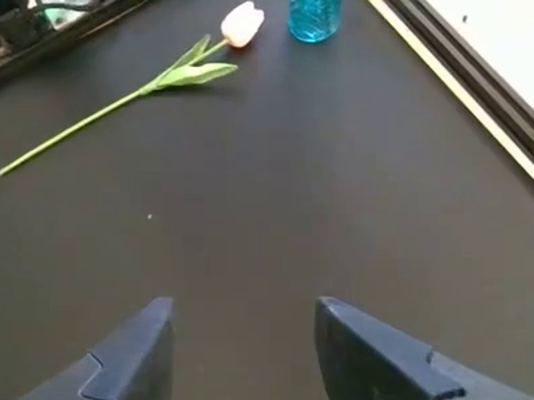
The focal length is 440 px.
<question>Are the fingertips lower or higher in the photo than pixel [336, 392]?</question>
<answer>higher</answer>
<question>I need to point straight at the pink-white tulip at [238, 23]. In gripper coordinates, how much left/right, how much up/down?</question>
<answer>right by 1.4 centimeters; up by 11.0 centimeters</answer>
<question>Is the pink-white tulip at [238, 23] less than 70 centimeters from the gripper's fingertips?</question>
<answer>yes</answer>
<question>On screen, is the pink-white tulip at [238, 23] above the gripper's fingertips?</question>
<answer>yes</answer>
